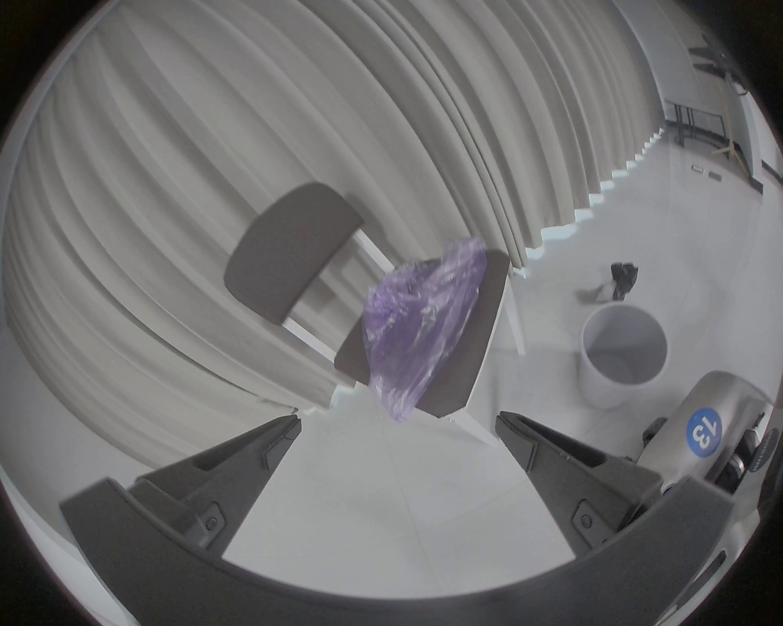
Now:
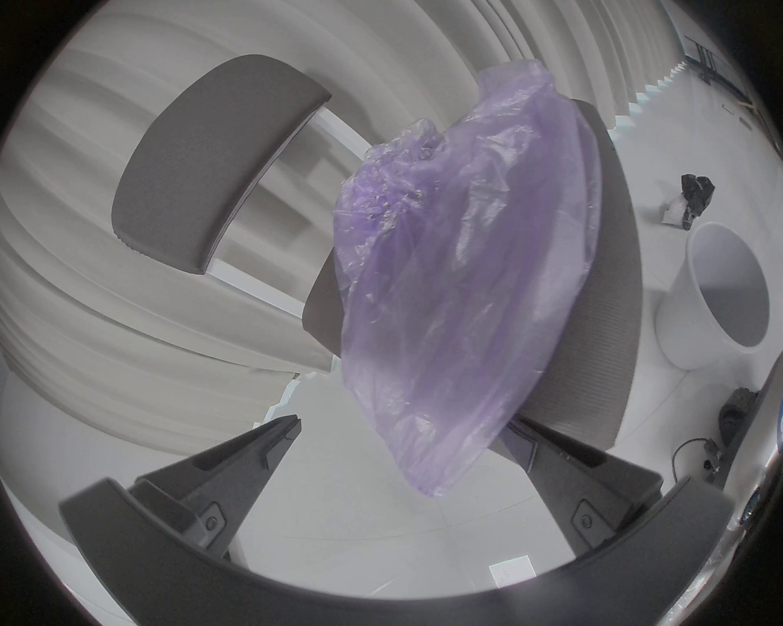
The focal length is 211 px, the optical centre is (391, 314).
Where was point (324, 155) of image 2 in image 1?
[353, 255]
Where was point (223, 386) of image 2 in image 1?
[228, 410]
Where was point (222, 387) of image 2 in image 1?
[228, 410]
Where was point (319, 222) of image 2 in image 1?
[345, 300]
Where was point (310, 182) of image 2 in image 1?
[343, 273]
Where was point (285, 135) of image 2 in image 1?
[337, 249]
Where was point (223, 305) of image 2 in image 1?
[256, 342]
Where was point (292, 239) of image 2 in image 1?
[322, 306]
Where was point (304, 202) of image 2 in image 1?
[334, 281]
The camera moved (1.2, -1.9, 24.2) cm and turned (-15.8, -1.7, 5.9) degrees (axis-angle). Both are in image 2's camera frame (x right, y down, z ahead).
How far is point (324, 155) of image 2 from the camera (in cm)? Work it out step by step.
Match in image 1: (353, 255)
Lens distortion: too large to triangulate
Estimated depth: about 39.9 cm
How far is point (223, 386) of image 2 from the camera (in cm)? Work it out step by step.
Match in image 1: (228, 410)
Lens distortion: too large to triangulate
Estimated depth: about 90.6 cm
